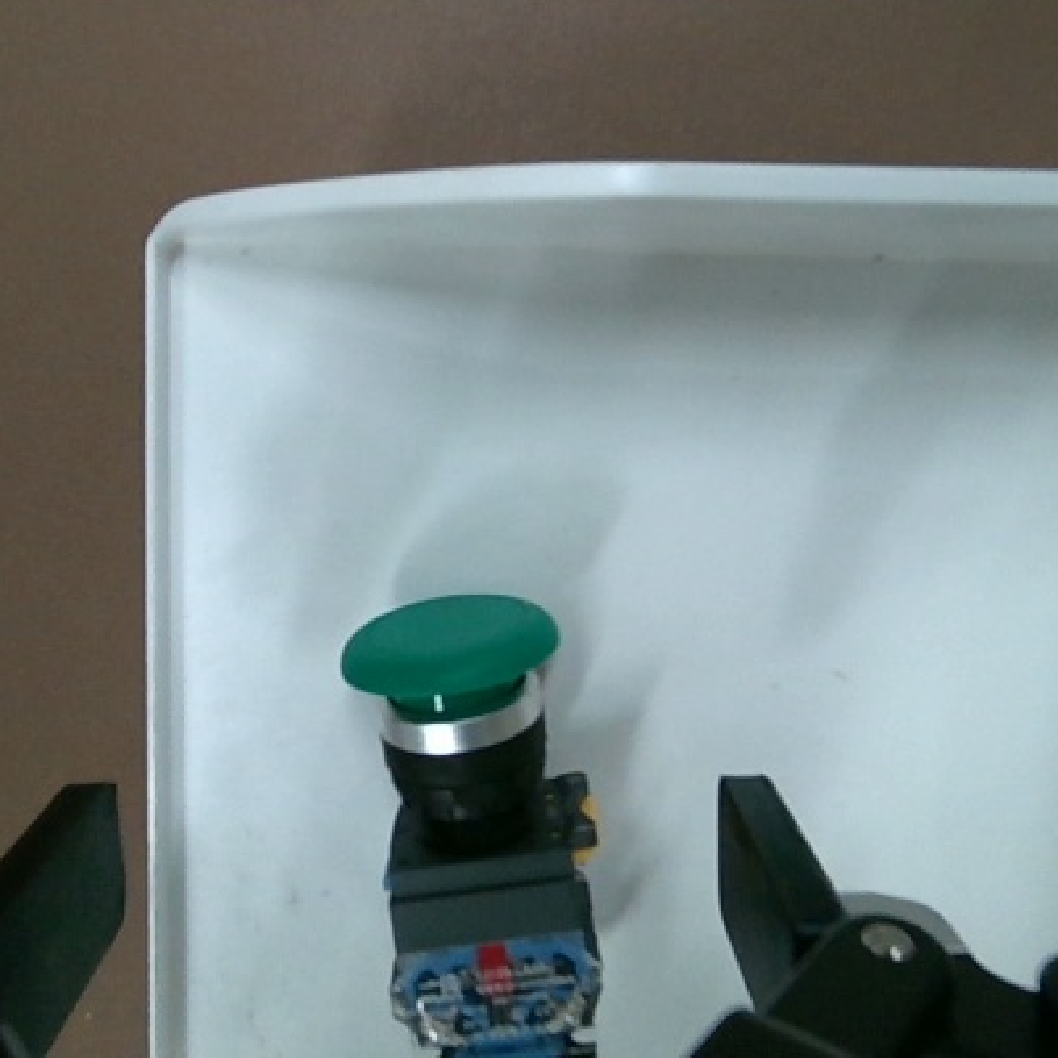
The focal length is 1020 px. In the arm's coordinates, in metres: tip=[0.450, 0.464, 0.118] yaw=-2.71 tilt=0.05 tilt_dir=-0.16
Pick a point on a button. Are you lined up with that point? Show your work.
Button: at (453, 775)
Where the gripper would land: (424, 782)
Offset right in the image ≈ 0.005 m
Offset up in the image ≈ 0.001 m
Image right, in the arm's axes = (cos(yaw), sin(yaw)) = (cos(-2.71), sin(-2.71)) = (-0.908, -0.418)
Image up, in the arm's axes = (-sin(yaw), cos(yaw)) = (0.418, -0.908)
Move = offset right · image right + offset up · image up = 0.005 · (-0.908, -0.418) + 0.001 · (0.418, -0.908) = (-0.004, -0.003) m
Goal = tip + move = (0.450, 0.464) + (-0.004, -0.003) = (0.446, 0.461) m
Length of the move = √((-0.004)² + (-0.003)²) = 0.005 m
Lined up (within 0.02 m)? 0.005 < 0.02, so yes
